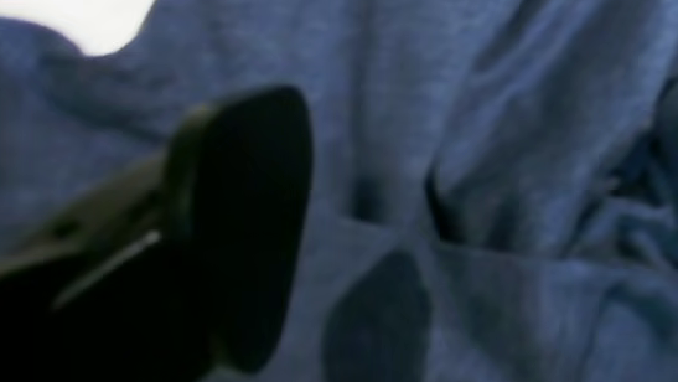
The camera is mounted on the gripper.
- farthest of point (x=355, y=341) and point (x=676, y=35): point (x=676, y=35)
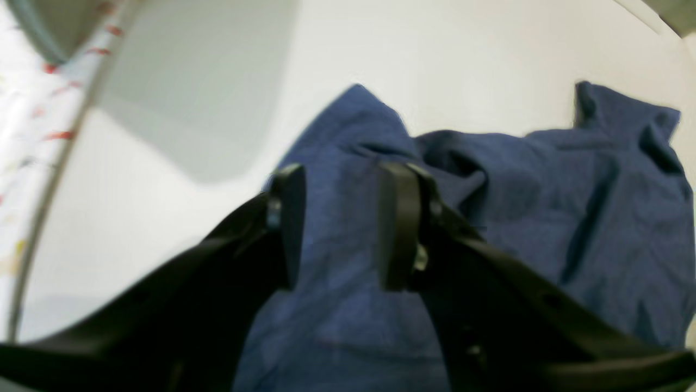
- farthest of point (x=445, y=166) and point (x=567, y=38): point (x=567, y=38)
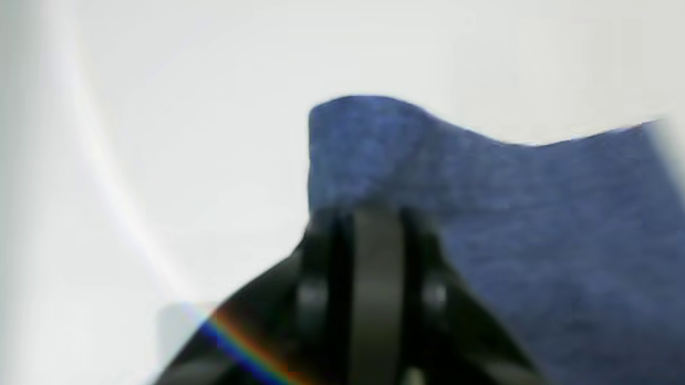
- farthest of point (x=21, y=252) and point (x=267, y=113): point (x=267, y=113)
